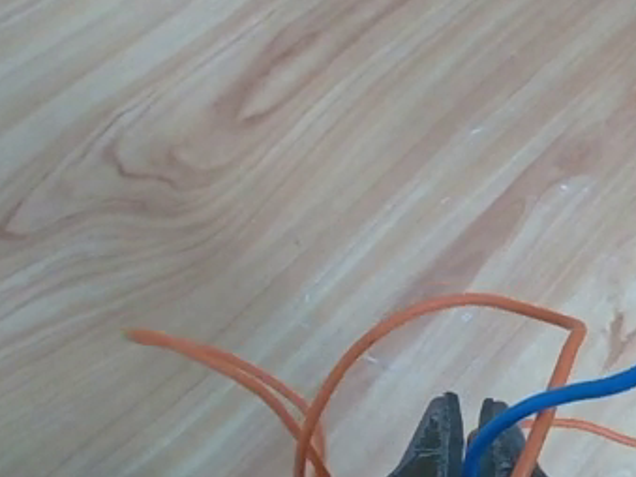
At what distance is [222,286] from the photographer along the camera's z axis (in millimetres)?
279

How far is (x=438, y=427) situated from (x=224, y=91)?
207 mm

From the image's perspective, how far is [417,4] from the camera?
331 mm

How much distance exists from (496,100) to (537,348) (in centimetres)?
10.1

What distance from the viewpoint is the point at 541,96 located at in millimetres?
324

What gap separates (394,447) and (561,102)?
0.156 metres

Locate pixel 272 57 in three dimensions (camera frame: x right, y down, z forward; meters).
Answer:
(-0.015, -0.065, 0.313)

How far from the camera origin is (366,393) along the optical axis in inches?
10.71

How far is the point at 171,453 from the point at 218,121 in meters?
0.115

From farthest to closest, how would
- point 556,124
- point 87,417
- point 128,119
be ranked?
point 556,124, point 128,119, point 87,417

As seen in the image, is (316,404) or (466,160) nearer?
(316,404)

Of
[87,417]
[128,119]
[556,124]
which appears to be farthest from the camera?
[556,124]

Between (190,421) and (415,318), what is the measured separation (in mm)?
82

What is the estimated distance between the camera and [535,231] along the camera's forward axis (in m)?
0.302

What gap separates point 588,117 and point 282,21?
0.125 metres

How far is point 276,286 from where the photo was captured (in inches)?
11.08

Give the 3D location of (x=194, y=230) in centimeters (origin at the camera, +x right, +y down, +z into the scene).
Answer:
(-4.0, -0.2, 28.5)

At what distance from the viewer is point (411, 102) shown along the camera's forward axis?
314mm

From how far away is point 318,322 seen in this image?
0.279m

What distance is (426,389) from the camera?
0.901ft

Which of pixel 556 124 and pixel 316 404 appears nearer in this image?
pixel 316 404

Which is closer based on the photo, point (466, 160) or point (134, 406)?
point (134, 406)

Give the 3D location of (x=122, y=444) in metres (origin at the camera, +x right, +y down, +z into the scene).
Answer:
(-0.058, 0.063, 0.258)
